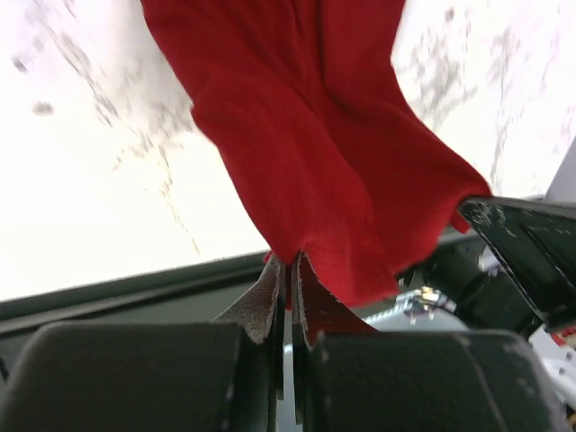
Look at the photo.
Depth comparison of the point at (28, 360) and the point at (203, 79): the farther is the point at (203, 79).
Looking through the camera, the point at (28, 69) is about 201 millimeters away.
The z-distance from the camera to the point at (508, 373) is 31 millimeters.
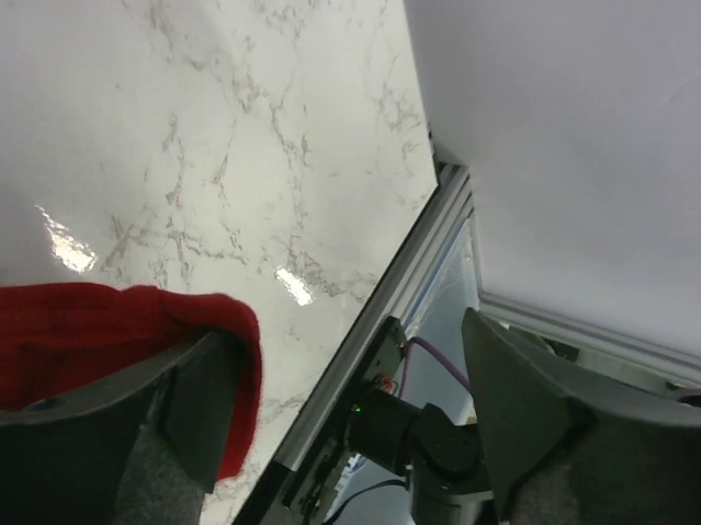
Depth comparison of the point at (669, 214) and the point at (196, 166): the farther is the point at (669, 214).
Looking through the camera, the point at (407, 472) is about 375 millimeters away.
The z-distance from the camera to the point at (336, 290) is 347 millimeters.
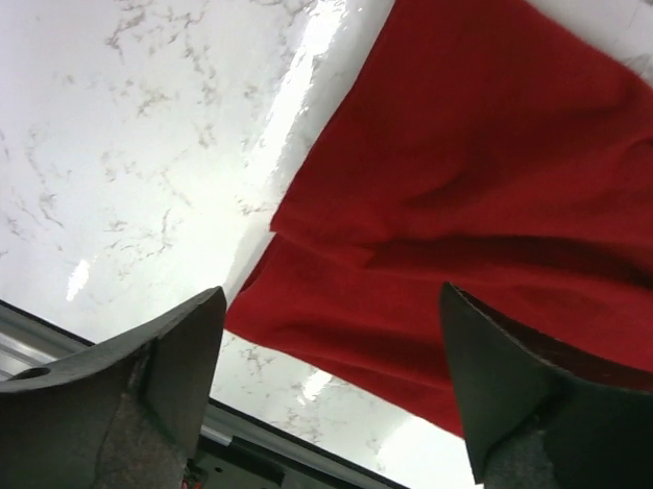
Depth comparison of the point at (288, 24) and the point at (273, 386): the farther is the point at (273, 386).
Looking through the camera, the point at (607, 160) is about 166 millimeters away.
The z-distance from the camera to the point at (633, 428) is 52 millimeters.
